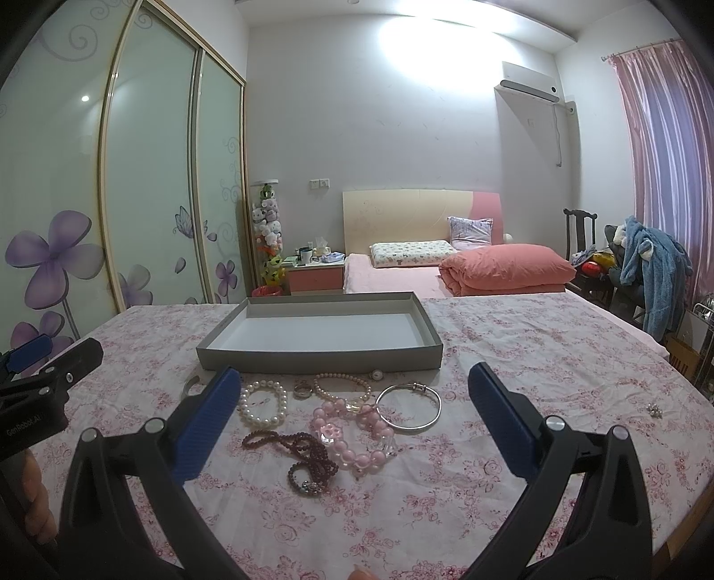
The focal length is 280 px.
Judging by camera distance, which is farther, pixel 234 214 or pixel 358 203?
pixel 358 203

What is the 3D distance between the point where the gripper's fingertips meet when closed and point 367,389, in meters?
0.18

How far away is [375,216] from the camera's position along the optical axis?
2264 mm

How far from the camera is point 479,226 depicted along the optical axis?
2.18m

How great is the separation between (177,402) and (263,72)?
283.2cm

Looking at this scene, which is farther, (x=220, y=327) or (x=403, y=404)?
(x=220, y=327)

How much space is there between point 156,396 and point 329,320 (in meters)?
0.31

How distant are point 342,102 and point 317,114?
0.25 meters

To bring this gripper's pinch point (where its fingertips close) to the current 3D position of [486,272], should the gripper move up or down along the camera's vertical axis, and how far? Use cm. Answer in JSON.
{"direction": "up", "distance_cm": 12.5}

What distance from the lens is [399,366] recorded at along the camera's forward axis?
0.32 meters

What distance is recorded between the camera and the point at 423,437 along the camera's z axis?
21.9cm

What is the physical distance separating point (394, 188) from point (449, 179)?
525mm

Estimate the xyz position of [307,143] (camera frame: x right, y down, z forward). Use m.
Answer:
(-0.422, -1.292, 2.130)

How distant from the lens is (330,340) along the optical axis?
409mm

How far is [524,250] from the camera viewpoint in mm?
1274

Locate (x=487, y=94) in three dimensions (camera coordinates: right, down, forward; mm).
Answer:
(1302, -1937, 1954)

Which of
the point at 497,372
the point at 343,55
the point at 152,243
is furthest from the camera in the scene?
the point at 343,55

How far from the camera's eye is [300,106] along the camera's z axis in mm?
2019

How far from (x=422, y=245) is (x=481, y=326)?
1821 millimetres

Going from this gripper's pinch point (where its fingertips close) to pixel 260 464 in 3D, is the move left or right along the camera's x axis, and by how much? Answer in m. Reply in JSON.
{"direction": "left", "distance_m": 0.084}

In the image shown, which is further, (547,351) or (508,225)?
(508,225)

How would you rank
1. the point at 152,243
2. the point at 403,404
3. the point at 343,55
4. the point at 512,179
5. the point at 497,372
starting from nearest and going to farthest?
the point at 403,404
the point at 497,372
the point at 152,243
the point at 343,55
the point at 512,179

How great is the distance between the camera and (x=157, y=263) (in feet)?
3.70

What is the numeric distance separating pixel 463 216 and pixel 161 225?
228.5 centimetres

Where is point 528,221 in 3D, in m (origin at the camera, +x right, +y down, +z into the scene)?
(1.749, -0.710, 2.318)

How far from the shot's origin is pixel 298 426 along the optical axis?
24.0 centimetres

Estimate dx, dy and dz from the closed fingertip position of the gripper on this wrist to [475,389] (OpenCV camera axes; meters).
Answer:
(0.047, 0.003, -0.031)
